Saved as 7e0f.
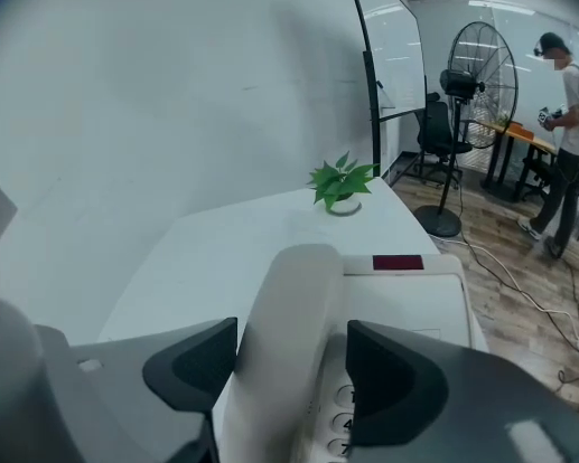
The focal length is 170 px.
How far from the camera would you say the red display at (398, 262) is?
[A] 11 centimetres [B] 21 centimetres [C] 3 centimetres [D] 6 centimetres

[A]

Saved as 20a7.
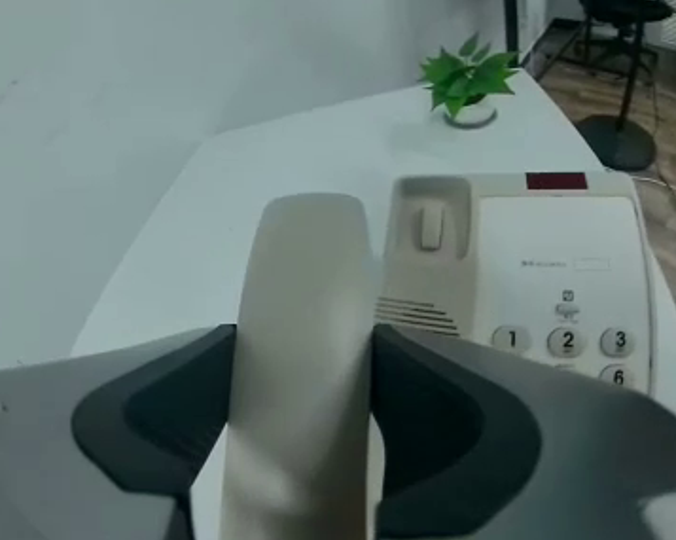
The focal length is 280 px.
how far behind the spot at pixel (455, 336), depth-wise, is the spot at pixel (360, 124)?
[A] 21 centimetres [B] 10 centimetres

[A]

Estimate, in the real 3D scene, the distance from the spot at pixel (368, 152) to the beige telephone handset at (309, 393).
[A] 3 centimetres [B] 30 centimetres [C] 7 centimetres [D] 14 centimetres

[B]

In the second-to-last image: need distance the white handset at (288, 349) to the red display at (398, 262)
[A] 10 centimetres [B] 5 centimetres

[A]

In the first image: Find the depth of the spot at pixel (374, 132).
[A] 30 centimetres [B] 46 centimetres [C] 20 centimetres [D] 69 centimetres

[D]

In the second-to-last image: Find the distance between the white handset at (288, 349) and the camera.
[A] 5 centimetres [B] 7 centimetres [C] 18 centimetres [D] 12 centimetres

[B]

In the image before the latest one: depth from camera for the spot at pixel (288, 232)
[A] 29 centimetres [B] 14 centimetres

[A]

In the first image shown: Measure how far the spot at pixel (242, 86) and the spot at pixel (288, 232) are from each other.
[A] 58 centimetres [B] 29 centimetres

[A]

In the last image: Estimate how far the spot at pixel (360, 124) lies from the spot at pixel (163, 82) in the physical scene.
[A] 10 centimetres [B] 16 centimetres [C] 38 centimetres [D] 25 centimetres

[C]

